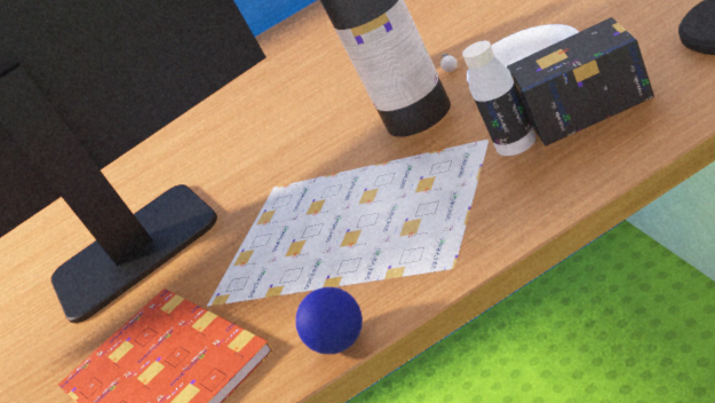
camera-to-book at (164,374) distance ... 0.818 meters
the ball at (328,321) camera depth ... 0.707 meters
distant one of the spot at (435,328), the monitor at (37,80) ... the monitor at (37,80)
